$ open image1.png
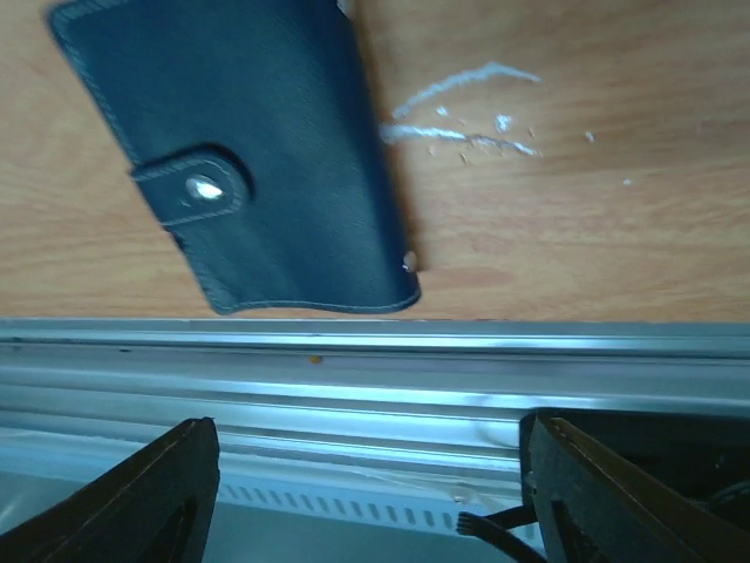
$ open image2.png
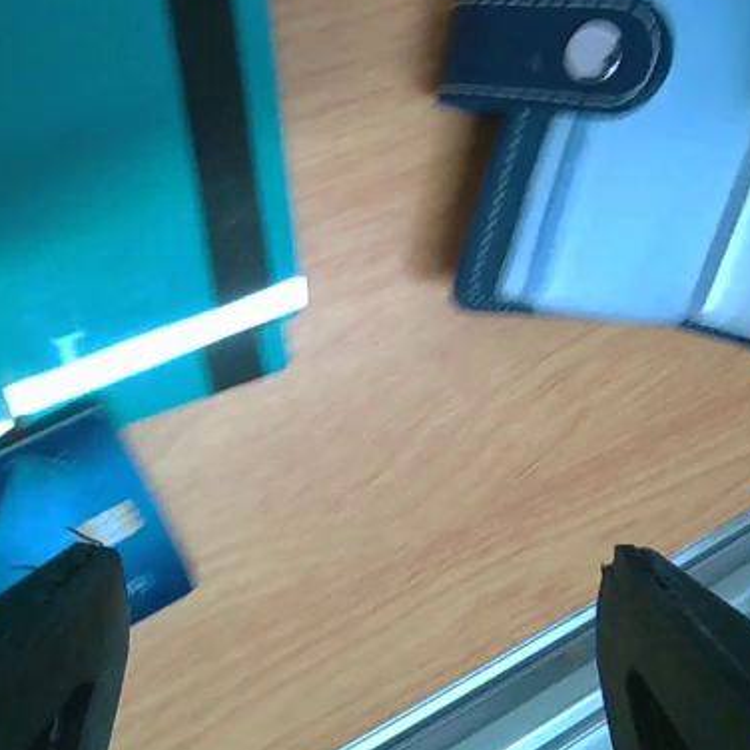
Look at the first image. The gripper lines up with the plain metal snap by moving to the left.
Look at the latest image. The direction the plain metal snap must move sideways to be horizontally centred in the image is left.
